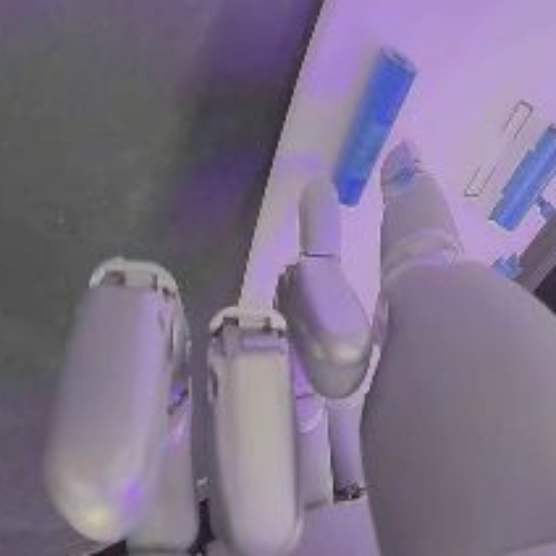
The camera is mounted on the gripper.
1. Between pixel [129, 69] and pixel [428, 132], what's closest to the camera?
Pixel [129, 69].
2. How far from pixel [205, 192] is pixel [156, 245]?
1.0 in.
3. Measure how much further back pixel [177, 237] is relative to pixel [321, 1].
1.5 in.
4. How far from the camera would you say pixel [239, 56] is?
3.9 in.
5. What's the depth of pixel [156, 245] in this frame?
5.2 in.
6. How far from the camera would you say pixel [205, 192] is?
5.0 in.
7. What's the spatial distance between pixel [321, 1] and pixel [177, 237]?
3.2 in.
